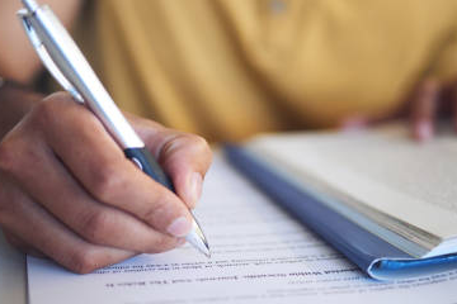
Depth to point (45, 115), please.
Depth: 27.0cm.
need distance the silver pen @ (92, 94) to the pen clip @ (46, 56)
About 2.6cm apart.
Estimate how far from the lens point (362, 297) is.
Looks like 26.6cm.
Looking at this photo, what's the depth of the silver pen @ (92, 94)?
Roughly 26.2cm from the viewpoint.
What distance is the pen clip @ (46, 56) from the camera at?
26.8cm, roughly.
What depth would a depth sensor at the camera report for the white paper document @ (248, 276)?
It's about 27.7cm away.
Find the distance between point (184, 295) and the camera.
I'd estimate 26.3cm.
